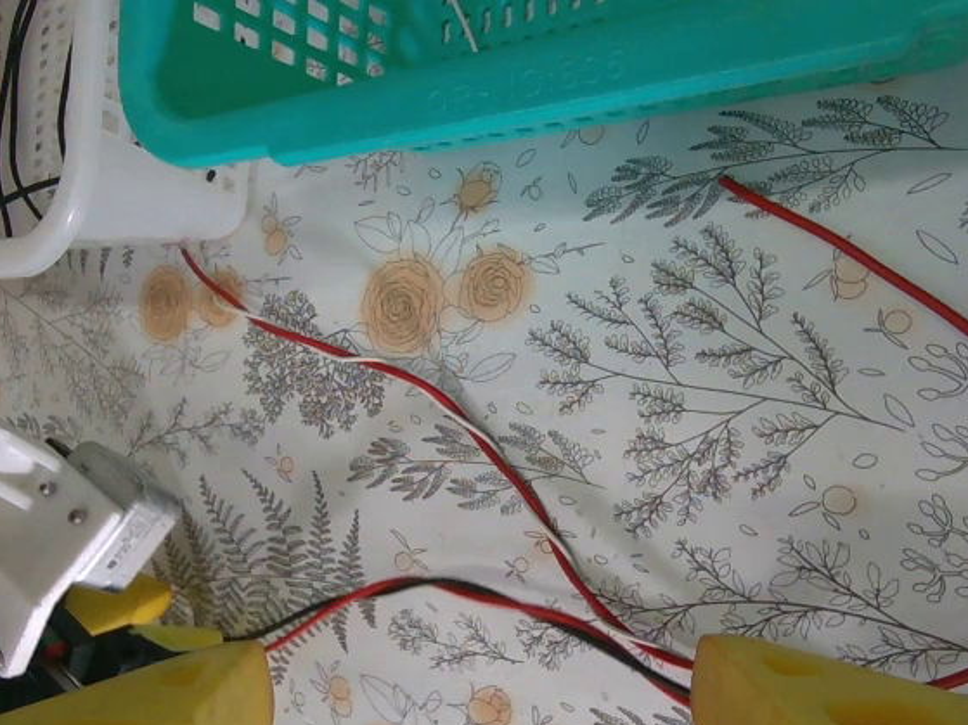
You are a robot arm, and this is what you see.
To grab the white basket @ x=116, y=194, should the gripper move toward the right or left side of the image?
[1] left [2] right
1
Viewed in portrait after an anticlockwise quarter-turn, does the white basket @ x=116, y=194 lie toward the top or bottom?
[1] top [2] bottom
2
